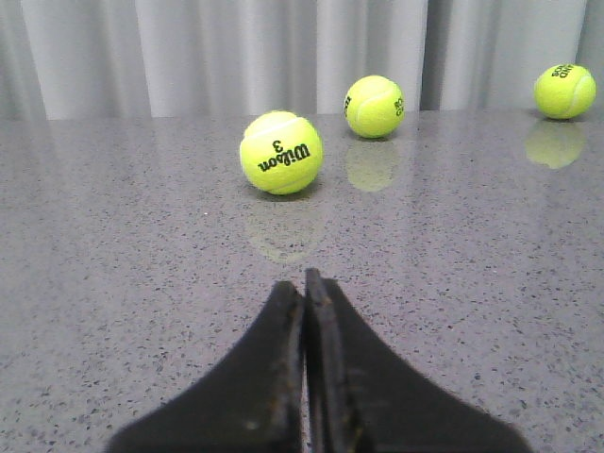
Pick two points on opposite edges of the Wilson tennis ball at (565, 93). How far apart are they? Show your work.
True span ~ 6.4 cm
Endpoints: (565, 64), (565, 118)
Apparent span = 118 - 64 = 54 px
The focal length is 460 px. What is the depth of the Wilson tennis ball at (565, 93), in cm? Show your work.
Distance = focal length * true span / apparent span = 460 * 6.4 / 54 = 54.5 cm
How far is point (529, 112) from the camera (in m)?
0.618
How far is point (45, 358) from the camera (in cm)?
22.5
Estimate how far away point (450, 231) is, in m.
0.327
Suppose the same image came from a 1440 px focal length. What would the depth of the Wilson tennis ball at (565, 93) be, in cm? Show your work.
Distance = focal length * true span / apparent span = 1440 * 6.4 / 54 = 170.7 cm
